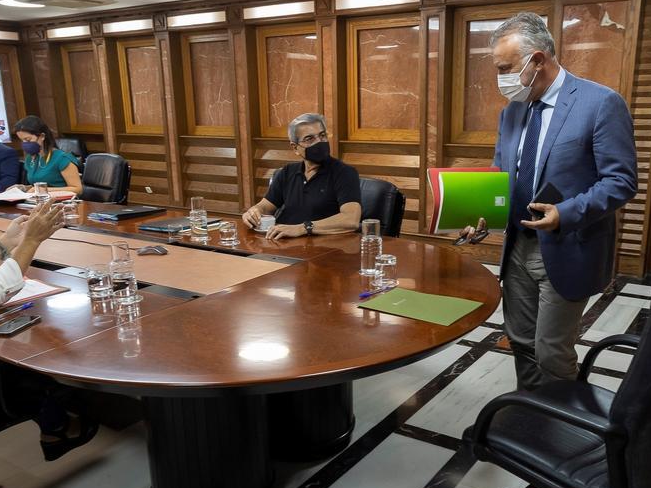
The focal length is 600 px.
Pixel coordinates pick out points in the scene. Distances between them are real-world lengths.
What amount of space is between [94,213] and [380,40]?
318 cm

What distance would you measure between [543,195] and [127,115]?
19.3 feet

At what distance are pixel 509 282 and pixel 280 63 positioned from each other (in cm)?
419

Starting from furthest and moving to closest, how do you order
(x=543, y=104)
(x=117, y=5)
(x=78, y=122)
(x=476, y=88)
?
(x=78, y=122), (x=117, y=5), (x=476, y=88), (x=543, y=104)

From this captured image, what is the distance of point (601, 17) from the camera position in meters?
4.24

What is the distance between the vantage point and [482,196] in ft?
6.60

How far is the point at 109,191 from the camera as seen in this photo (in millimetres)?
4019

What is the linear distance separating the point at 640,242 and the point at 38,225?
13.4 feet

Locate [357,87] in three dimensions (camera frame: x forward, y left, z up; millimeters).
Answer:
(5509, -280, 1440)

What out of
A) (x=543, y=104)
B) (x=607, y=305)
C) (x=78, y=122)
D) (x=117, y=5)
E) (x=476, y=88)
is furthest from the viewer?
(x=78, y=122)

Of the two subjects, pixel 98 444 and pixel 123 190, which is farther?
pixel 123 190

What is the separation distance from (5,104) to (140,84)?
1.70 metres

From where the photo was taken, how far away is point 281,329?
1.62 m

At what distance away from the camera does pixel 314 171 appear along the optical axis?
2922 mm

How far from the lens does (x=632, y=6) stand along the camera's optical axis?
13.5 feet

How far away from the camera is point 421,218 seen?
528 centimetres

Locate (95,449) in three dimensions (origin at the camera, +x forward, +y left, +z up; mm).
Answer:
(2338, 926, -824)

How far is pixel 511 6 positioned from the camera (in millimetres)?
4657

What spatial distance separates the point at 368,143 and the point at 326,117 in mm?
452

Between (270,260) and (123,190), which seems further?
(123,190)

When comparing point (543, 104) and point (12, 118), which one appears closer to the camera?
point (543, 104)

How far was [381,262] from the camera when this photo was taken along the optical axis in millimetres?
2087

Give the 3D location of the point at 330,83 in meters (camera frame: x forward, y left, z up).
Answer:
(5.42, -0.03, 1.46)
